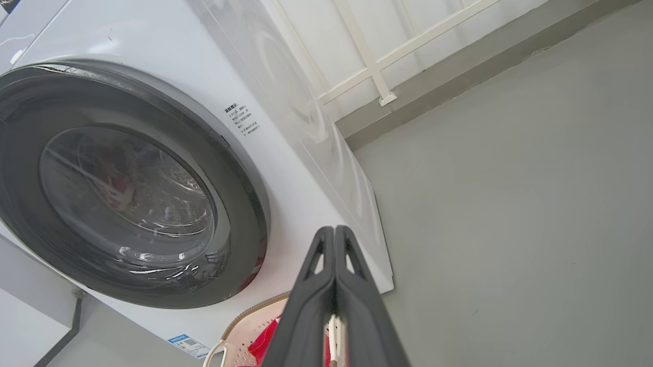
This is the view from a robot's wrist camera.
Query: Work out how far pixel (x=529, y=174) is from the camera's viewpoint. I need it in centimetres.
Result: about 72 centimeters
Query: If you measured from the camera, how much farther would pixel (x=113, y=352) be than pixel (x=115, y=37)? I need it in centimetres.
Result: about 78 centimeters
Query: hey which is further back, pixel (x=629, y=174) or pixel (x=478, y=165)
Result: pixel (x=478, y=165)
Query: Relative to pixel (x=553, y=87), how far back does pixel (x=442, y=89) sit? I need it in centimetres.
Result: about 29 centimeters
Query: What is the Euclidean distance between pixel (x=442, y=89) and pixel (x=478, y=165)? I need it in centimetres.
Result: about 50 centimeters
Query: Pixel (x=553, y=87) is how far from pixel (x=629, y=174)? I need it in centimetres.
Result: about 48 centimeters
